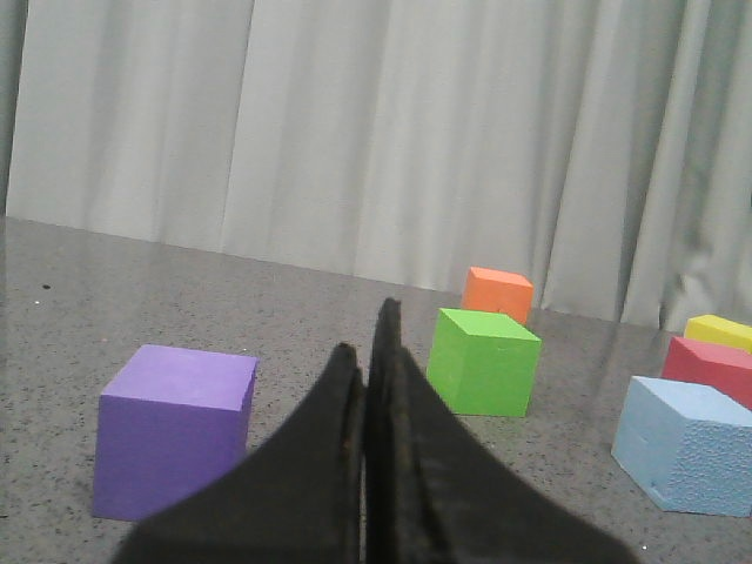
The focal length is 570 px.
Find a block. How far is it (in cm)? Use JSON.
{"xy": [683, 441], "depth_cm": 33.6}
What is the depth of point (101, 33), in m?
0.743
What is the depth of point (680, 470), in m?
0.340
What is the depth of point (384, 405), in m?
0.102
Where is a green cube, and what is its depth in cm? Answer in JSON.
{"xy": [484, 353], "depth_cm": 41.7}
